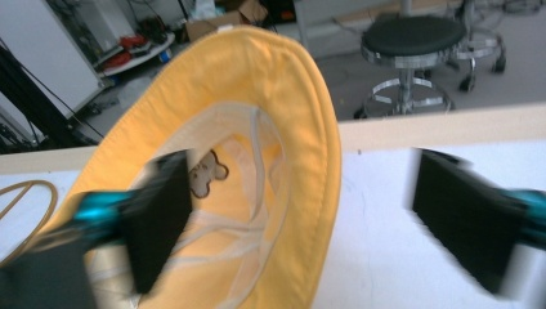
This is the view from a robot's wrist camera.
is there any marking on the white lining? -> a small brown cartoon animal
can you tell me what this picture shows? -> a yellow fabric hat with a pale lining is held up over a white table by a blurry dark gripper, with a black round stool and some clutter in the background.
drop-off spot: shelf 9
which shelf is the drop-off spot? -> shelf 9
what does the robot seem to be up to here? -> handling a yellow hat
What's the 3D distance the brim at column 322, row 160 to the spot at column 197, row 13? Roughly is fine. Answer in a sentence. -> The spot at column 197, row 13 lies at a distance from the brim at column 322, row 160 of about 2.6 m.
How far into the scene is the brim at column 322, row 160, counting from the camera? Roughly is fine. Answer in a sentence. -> From where the picture was taken, the brim at column 322, row 160 is about 0.1 m away.
